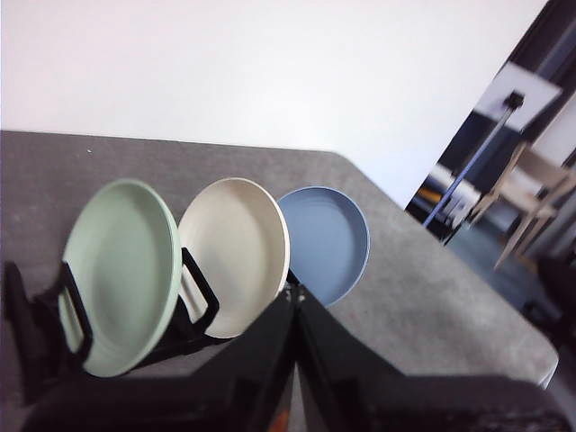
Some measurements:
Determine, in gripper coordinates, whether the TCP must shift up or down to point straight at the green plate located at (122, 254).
down
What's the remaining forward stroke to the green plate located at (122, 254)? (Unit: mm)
approximately 305 millimetres
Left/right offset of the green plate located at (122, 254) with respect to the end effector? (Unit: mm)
left 195 millimetres
